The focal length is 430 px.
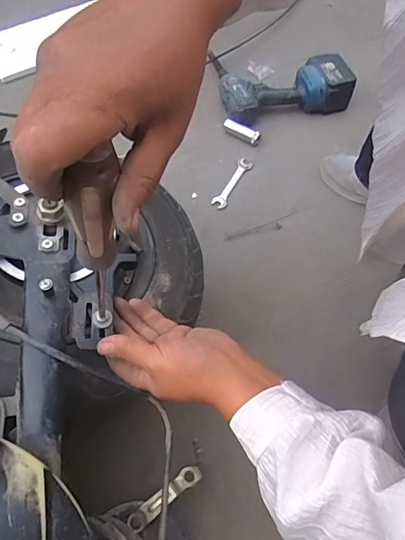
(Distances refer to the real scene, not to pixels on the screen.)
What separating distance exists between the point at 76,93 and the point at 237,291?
0.532m

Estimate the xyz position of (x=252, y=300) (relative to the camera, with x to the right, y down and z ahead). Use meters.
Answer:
(0.081, 0.050, 0.688)

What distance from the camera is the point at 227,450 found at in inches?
22.55

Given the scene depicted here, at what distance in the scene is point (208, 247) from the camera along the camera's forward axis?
74.1cm

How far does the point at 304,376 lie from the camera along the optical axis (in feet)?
2.027

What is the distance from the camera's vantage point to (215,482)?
554mm

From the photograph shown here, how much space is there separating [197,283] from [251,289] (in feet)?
0.714

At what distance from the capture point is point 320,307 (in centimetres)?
68.8

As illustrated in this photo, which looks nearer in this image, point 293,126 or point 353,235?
point 353,235

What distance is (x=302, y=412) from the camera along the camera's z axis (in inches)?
12.95

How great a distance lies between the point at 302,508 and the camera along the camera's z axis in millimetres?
299

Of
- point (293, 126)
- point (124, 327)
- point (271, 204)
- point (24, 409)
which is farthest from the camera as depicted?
point (293, 126)

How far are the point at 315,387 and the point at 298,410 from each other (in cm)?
28.9

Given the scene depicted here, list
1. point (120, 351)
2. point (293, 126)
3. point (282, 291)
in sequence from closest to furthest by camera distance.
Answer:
point (120, 351) → point (282, 291) → point (293, 126)

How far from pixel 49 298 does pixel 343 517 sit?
28.9 cm

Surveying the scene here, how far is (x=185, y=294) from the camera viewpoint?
1.580 ft

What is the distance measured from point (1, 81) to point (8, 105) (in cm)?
5.2

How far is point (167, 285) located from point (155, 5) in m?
0.303

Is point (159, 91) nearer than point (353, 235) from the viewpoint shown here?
Yes

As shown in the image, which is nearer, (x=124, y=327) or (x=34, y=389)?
(x=34, y=389)

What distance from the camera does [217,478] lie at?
21.91 inches

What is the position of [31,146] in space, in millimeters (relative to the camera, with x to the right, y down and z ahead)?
(-74, -53, 184)

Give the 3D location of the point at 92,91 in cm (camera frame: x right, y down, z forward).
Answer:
(-4.8, -7.9, 18.7)
